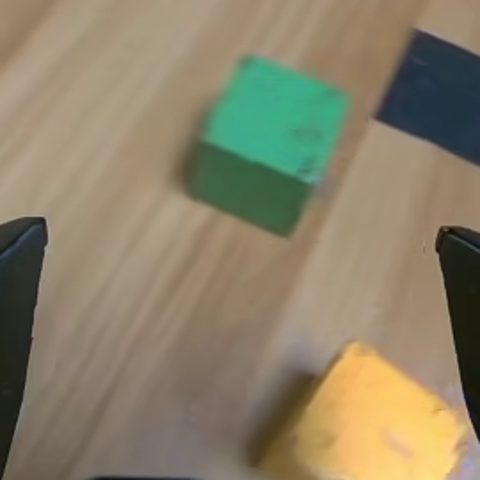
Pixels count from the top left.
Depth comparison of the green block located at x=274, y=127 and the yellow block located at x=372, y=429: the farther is the green block.
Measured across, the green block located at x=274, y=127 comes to 4 centimetres.
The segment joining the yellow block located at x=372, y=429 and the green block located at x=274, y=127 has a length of 9 centimetres.
